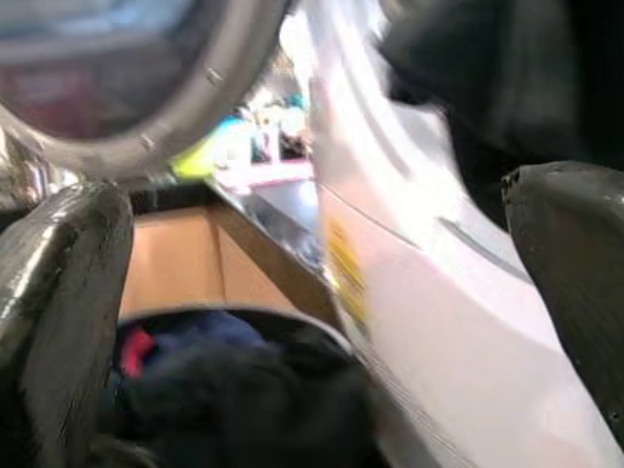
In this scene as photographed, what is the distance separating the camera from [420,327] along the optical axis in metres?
0.324

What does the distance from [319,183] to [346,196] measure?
5.4 centimetres

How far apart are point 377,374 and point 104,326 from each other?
33.6 centimetres

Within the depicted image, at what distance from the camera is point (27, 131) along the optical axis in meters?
0.448

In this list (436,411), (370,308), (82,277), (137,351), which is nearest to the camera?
(82,277)

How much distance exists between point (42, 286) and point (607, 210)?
0.238ft

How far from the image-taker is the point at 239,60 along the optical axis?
1.225 ft

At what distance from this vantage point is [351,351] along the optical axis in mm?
460

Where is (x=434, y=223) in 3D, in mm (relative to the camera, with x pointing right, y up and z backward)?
(67, 6, -320)

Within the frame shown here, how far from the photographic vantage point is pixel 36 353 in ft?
0.201

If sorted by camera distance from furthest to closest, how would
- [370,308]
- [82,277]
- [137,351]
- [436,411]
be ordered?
1. [137,351]
2. [370,308]
3. [436,411]
4. [82,277]

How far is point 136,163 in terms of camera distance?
43.6 cm

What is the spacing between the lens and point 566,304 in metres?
0.090

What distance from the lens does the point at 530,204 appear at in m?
0.098

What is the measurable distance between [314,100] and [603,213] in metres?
0.346

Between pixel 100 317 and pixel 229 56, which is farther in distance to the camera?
pixel 229 56

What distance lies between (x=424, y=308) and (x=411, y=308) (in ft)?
0.045

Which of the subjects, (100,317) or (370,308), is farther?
(370,308)

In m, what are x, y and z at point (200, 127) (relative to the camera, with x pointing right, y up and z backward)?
(-0.081, 0.078, -0.407)

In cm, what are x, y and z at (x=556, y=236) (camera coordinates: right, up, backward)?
(3.8, 0.0, -9.1)

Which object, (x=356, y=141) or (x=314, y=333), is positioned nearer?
(x=356, y=141)

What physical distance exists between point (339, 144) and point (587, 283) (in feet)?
1.034

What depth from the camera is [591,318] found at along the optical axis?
0.275 ft
